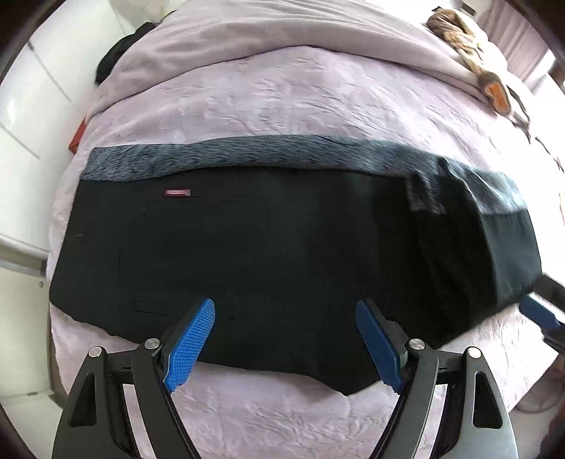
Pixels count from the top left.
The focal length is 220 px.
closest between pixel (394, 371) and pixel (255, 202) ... Pixel (394, 371).
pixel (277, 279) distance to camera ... 14cm.
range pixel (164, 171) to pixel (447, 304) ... 25cm.
